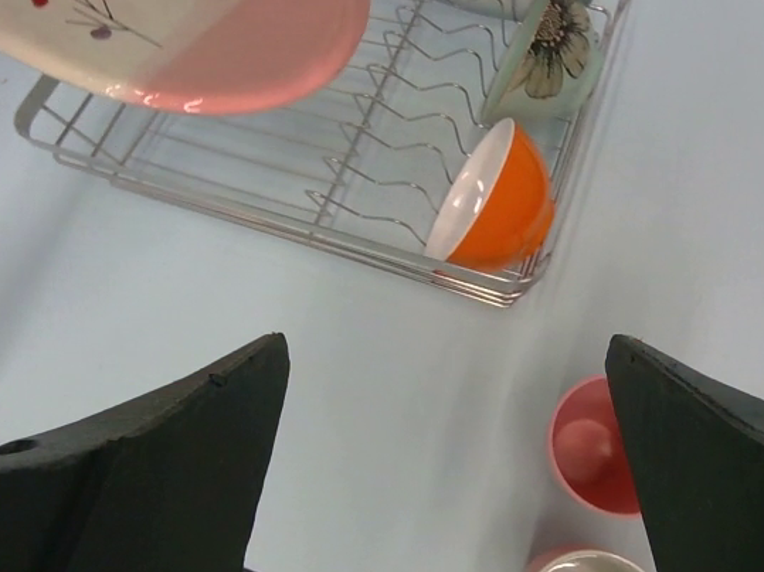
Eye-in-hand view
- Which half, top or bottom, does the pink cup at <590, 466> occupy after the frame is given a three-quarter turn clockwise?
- top
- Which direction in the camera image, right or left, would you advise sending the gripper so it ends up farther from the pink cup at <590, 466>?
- left
